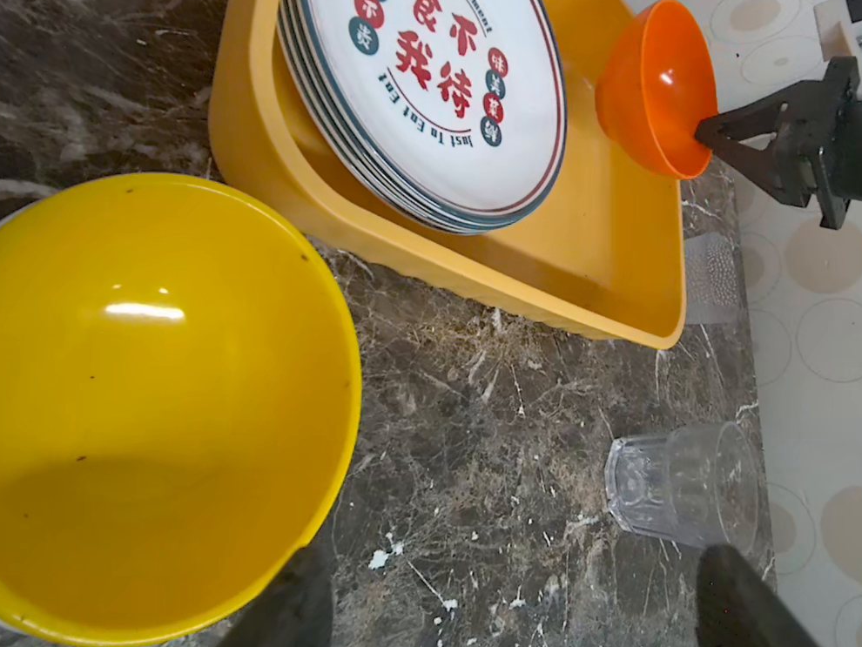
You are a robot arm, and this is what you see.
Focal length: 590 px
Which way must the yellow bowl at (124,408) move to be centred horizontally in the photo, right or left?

Right

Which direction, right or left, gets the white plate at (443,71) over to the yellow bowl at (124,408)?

Left

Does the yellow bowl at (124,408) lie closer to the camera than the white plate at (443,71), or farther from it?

Closer

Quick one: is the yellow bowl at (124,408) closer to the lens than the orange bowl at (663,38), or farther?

Closer

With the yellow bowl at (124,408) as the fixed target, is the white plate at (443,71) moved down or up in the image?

Down

